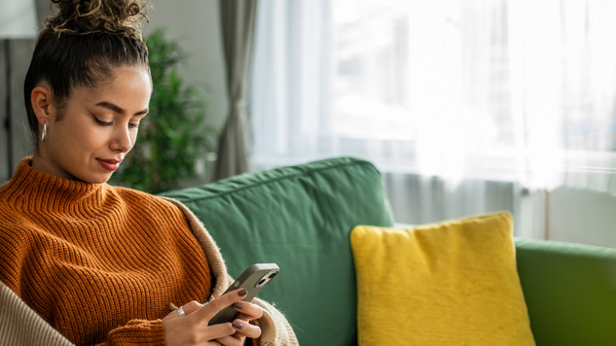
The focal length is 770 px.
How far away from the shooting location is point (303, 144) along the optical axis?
354 centimetres

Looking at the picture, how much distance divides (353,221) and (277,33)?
1.76 meters

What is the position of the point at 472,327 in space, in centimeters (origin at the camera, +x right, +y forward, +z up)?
(41, 190, -38)

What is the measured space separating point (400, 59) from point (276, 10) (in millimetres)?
694

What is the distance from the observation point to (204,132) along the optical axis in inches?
154

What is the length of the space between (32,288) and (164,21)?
3.03 meters

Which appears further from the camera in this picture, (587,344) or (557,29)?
(557,29)

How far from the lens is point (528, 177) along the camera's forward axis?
2.93 m

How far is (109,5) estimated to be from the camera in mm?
1363

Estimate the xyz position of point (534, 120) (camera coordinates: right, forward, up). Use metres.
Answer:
(0.84, 2.87, 0.20)

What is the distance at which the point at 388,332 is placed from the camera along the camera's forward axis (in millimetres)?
1868

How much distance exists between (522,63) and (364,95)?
2.37ft

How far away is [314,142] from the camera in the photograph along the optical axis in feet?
11.4

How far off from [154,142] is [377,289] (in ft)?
6.60

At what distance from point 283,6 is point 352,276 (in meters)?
1.93

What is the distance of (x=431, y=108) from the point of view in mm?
3116

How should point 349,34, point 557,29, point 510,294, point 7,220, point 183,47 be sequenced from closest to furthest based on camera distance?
1. point 7,220
2. point 510,294
3. point 557,29
4. point 349,34
5. point 183,47

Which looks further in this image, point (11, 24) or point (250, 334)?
point (11, 24)

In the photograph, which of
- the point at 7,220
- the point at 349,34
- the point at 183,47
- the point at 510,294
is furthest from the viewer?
the point at 183,47

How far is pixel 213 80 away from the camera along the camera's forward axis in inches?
156

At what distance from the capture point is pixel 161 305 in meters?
1.35

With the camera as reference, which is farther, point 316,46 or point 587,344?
point 316,46

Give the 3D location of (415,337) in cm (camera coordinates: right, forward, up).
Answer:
(26, 187, -40)
